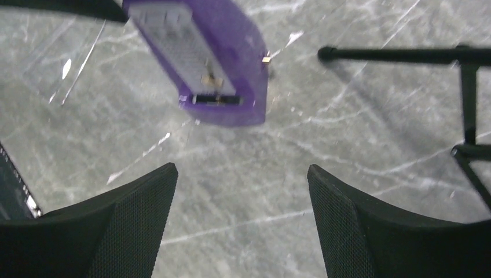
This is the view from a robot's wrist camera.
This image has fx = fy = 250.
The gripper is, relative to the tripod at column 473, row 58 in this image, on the left.
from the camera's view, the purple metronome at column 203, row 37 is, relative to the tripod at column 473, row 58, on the left.
